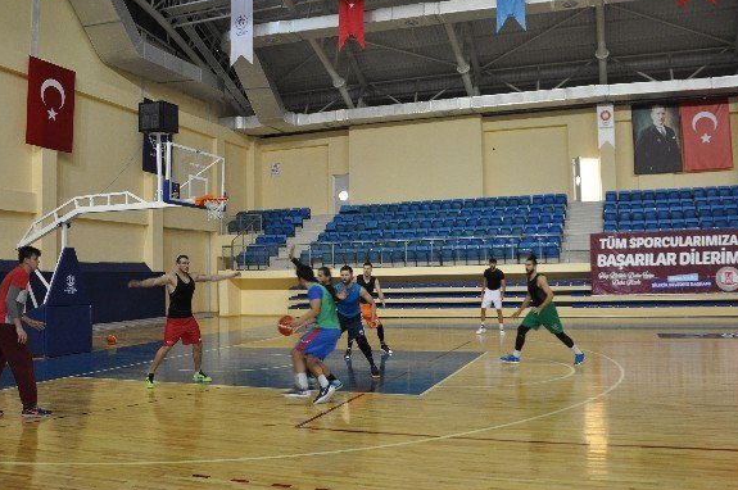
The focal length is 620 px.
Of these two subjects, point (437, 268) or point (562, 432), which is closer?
point (562, 432)

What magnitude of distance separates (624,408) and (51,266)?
16.0m

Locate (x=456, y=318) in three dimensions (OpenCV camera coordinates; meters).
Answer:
(2.82, 2.38, 19.88)

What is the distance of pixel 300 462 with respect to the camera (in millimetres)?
4916

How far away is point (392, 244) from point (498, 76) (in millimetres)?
8637

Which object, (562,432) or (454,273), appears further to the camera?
(454,273)

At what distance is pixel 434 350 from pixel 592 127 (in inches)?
607

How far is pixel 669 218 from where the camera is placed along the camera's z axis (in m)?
20.2

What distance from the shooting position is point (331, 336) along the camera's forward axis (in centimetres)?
723

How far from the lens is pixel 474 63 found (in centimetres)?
2378

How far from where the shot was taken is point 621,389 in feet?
25.1

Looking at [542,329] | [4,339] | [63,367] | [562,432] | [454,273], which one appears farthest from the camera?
[454,273]

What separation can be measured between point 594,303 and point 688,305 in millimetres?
2653

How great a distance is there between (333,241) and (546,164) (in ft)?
30.0

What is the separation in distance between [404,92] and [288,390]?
20122 mm

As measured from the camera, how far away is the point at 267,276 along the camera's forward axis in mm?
22540

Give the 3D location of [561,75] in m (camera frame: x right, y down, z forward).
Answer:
(7.57, -6.68, 24.15)

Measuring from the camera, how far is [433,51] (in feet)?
78.1

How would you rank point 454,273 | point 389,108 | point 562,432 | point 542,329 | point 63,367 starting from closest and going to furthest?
1. point 562,432
2. point 63,367
3. point 542,329
4. point 454,273
5. point 389,108

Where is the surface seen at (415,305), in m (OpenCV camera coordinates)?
(1.55, 2.05, 20.73)

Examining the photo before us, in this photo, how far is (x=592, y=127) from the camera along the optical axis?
2379 centimetres

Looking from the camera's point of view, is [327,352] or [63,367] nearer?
[327,352]

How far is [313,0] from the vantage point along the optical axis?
804 inches
